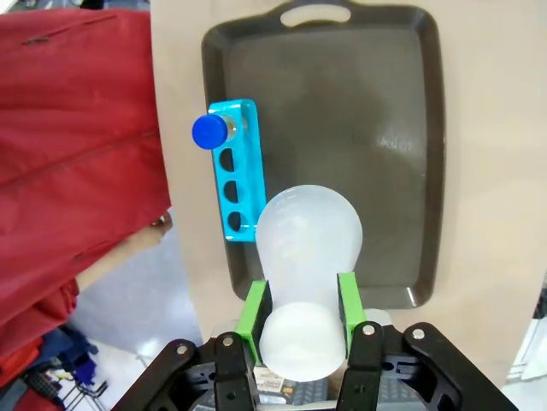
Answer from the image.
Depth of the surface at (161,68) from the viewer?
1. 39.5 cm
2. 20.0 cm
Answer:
1
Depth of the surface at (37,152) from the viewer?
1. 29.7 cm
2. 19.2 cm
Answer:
1
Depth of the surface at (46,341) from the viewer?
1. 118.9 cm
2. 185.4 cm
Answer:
2
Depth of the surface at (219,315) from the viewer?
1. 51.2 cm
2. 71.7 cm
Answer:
1
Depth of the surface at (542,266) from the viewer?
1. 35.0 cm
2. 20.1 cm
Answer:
1
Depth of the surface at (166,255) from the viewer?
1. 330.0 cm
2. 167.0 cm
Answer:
2
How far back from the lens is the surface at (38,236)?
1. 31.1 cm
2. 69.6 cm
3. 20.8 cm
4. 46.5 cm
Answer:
1
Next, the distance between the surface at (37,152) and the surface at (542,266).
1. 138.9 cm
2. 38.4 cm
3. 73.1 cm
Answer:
3
